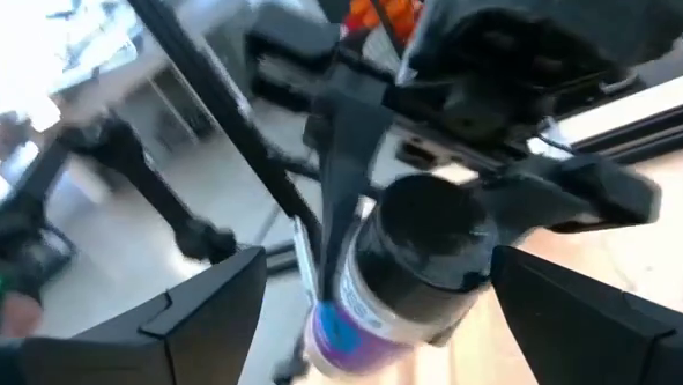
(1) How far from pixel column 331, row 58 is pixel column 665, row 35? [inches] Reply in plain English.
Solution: Pixel column 665, row 35 and pixel column 331, row 58 sit about 3.9 in from each other.
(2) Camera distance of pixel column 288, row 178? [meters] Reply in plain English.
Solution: Pixel column 288, row 178 sits 0.638 m from the camera.
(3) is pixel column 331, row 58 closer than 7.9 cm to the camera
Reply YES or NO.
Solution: NO
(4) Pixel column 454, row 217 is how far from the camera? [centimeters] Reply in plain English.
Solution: From where the picture was taken, pixel column 454, row 217 is about 12.1 cm away.
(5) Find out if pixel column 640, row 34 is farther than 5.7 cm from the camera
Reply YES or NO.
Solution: YES
